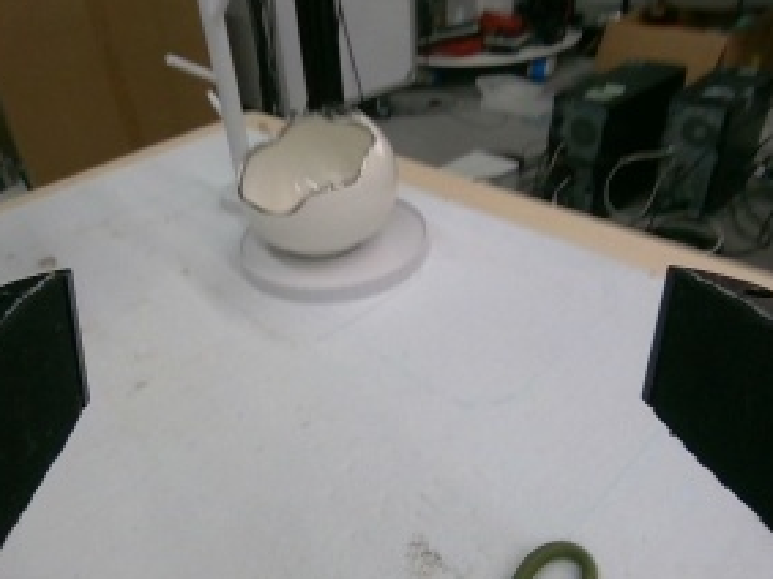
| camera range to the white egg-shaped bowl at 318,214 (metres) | 0.44 |
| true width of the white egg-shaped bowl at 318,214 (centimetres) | 13 |
